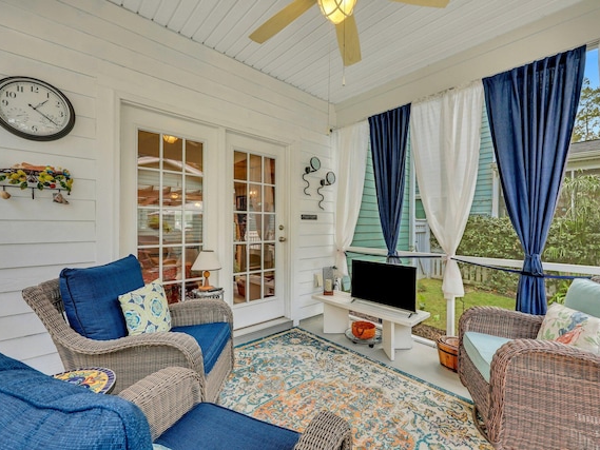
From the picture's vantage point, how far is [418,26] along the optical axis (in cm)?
236

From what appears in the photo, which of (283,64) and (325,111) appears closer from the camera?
(283,64)

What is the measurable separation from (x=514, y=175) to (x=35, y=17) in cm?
379

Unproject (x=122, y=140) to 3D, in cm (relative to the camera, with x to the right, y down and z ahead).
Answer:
(-151, -72, 245)

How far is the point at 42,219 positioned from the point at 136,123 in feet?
3.44

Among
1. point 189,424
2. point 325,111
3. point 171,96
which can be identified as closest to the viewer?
point 189,424

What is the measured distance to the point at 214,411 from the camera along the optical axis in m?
1.17

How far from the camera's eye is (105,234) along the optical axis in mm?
2257

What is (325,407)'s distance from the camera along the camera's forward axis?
6.26 ft

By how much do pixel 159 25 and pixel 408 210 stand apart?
308 cm

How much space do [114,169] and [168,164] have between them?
485mm

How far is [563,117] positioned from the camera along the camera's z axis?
6.59 feet

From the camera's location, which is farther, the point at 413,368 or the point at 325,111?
the point at 325,111

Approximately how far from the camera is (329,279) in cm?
338

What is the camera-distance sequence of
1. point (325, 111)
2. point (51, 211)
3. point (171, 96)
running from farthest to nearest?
point (325, 111) → point (171, 96) → point (51, 211)

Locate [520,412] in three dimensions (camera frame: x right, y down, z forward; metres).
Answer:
(1.10, 0.93, 1.33)

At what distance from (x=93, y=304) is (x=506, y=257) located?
3.20 meters

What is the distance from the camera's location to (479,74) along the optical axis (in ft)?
8.30

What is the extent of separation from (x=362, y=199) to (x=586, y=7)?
2.48 meters

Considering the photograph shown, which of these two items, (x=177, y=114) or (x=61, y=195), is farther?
(x=177, y=114)

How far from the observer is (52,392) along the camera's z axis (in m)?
0.46

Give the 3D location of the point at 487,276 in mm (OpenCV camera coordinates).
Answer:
(1829, 501, 2613)

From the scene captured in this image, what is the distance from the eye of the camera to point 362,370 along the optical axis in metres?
2.38
